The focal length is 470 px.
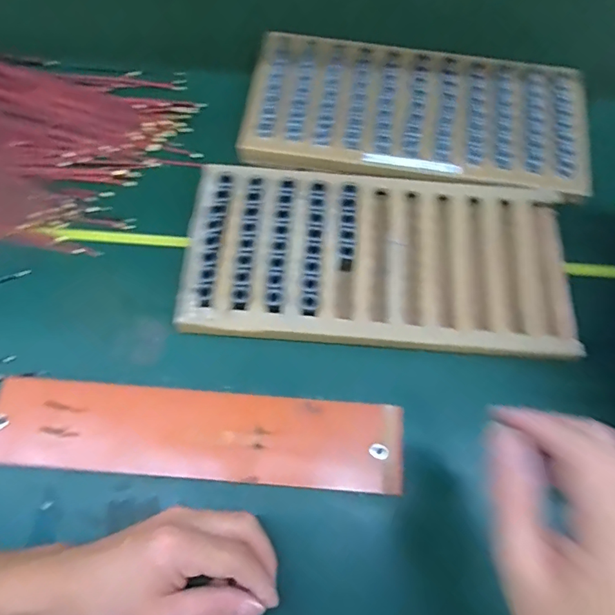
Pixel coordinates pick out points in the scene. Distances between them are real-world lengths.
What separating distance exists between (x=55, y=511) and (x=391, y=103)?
50.7 centimetres

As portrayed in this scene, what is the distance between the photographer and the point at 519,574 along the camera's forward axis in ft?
0.754

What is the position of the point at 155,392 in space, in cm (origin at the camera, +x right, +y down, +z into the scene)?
(-13.4, 7.4, 41.0)

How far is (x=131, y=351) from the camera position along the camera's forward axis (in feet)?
1.425

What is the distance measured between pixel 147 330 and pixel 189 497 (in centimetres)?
15.6

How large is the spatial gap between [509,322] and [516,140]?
0.204 meters

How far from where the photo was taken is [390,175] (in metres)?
0.482

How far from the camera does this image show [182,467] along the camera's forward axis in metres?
0.391

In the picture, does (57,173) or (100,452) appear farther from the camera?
(57,173)

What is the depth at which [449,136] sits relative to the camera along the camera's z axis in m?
0.495

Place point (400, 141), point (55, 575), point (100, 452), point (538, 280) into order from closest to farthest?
point (55, 575), point (100, 452), point (538, 280), point (400, 141)

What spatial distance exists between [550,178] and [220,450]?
0.419 m

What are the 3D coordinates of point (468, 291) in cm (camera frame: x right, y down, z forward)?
(15.3, -1.6, 44.6)

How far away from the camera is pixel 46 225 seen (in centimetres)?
47.6

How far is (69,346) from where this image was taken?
43.6 centimetres

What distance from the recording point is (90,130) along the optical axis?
1.705 feet

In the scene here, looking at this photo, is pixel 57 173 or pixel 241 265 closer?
pixel 241 265

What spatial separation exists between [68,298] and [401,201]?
0.342 metres

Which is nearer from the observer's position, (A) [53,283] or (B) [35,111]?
(A) [53,283]

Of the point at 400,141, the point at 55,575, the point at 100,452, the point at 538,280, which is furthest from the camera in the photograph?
the point at 400,141

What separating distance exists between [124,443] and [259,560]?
152 mm

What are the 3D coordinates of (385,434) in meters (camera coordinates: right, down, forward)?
(0.067, 0.108, 0.400)

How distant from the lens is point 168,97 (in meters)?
0.545
